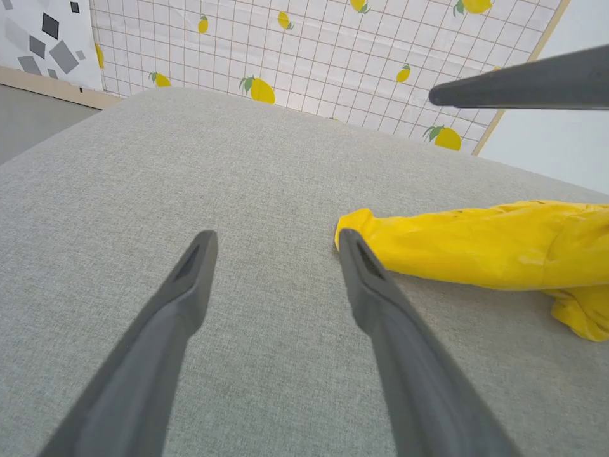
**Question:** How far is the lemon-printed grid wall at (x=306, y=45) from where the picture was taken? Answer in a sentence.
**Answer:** The depth is 0.839 meters.

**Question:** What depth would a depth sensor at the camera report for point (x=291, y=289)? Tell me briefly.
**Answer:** Maybe 0.210 meters.

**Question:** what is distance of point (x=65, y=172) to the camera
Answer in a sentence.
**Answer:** Its depth is about 0.249 meters.

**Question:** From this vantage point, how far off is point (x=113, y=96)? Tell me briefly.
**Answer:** Looks like 0.974 meters.

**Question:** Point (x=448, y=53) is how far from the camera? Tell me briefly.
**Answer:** Roughly 0.825 meters from the viewpoint.

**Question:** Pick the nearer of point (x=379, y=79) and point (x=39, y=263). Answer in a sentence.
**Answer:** Pretty sure it's point (x=39, y=263).

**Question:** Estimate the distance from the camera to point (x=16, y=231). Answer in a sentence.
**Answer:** The camera is 0.195 meters from point (x=16, y=231).

